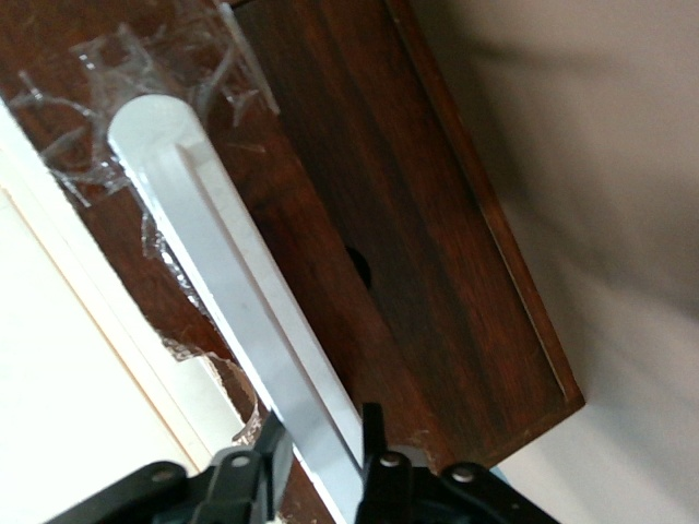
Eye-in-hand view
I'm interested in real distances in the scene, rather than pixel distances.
Going straight from point x=508, y=308 to point x=340, y=19 covers 21.3 centimetres.
Checking point x=532, y=32 against point x=357, y=214, the one with less depth is point x=532, y=32.
The camera is separated from point x=508, y=308 by 29.3 centimetres.
Comparing point x=106, y=191 with point x=450, y=241, the nearer to the camera is point x=106, y=191.
When point x=86, y=168 and point x=340, y=19 are compared by distance to the camera, the closer is point x=86, y=168.
